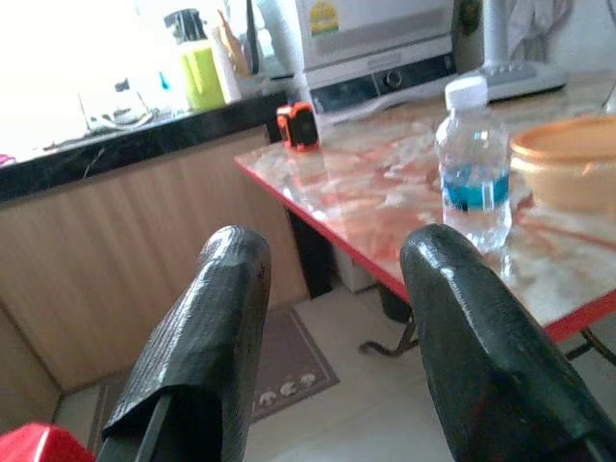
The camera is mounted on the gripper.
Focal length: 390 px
### Do you know how wide the small bottle at (474, 154) is?
Options: 51 millimetres | 28 millimetres
51 millimetres

### What is the longest dimension of the small bottle at (474, 154)?
Options: 82 millimetres | 137 millimetres
137 millimetres

### how wide the white cap is?
Options: 28 millimetres | 95 millimetres | 42 millimetres | 64 millimetres
28 millimetres

### So how far is the patterned rug at (295, 371) from the white cap at (467, 91)?
Options: 279 millimetres | 1077 millimetres | 2115 millimetres | 549 millimetres
1077 millimetres

### Out of the white cap and the patterned rug at (295, 371), which is closer in?
Options: the patterned rug | the white cap
the white cap

